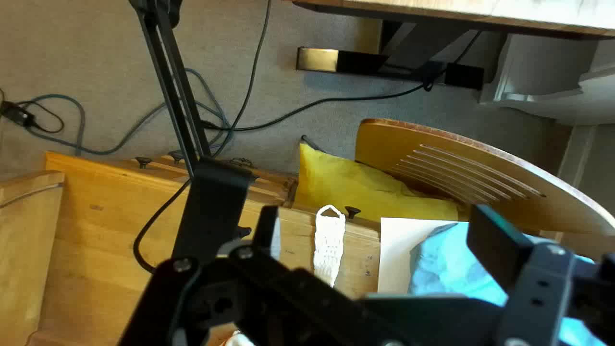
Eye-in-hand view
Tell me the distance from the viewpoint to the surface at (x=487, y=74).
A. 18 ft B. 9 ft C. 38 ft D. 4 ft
D. 4 ft

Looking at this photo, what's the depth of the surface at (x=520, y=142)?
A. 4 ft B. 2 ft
A. 4 ft

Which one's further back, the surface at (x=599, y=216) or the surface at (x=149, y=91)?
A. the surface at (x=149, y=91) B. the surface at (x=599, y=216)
A. the surface at (x=149, y=91)

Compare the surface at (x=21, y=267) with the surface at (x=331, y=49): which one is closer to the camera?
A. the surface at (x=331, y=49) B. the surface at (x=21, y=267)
B. the surface at (x=21, y=267)

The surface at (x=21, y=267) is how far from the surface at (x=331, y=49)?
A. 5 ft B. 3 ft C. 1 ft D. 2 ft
B. 3 ft

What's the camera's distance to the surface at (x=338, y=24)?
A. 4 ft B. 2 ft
A. 4 ft

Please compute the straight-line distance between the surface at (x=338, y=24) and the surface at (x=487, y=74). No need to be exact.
2 ft

